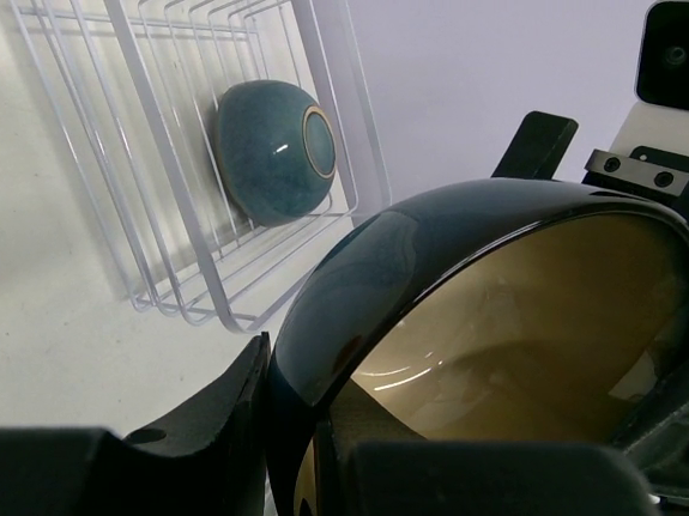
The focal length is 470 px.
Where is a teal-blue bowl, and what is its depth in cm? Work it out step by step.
Pixel: (273, 140)
Edges: (261, 80), (289, 221)
Span in pixels = √((289 − 261)² + (221 − 80)²) = 144 px
Physical span ≈ 12.9 cm
Depth = focal length × physical span ÷ span in pixels = 470 × 12.9 ÷ 144 = 42.1 cm
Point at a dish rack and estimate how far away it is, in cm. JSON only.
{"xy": [136, 72], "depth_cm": 23.0}
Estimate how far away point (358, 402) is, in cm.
9.2
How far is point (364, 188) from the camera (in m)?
0.73
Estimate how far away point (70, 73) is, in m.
0.32
